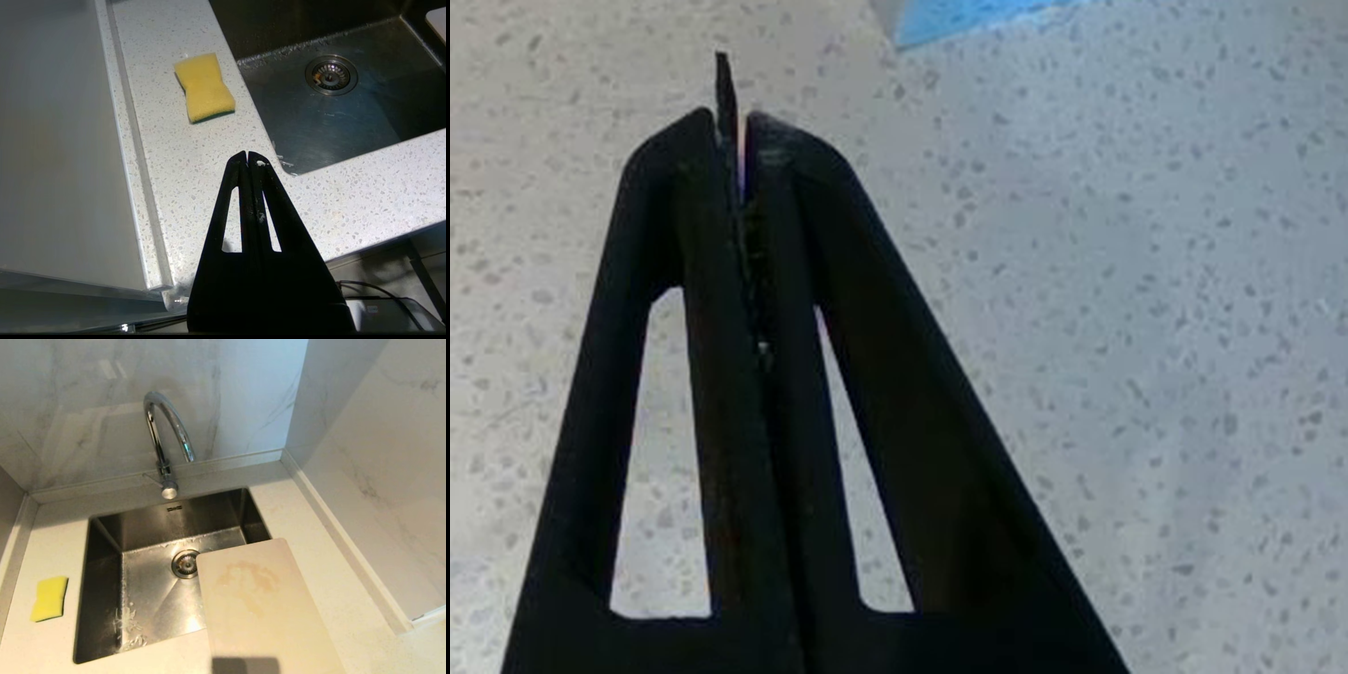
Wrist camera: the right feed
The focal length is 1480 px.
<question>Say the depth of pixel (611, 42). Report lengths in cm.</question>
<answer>37.1</answer>
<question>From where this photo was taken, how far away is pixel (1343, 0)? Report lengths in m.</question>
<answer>0.405</answer>
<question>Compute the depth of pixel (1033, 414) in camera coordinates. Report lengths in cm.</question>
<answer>35.4</answer>
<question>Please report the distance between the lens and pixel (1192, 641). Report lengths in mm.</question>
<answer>343</answer>
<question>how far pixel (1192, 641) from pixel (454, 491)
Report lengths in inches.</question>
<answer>6.5</answer>
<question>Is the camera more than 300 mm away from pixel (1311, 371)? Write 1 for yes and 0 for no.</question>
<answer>1</answer>
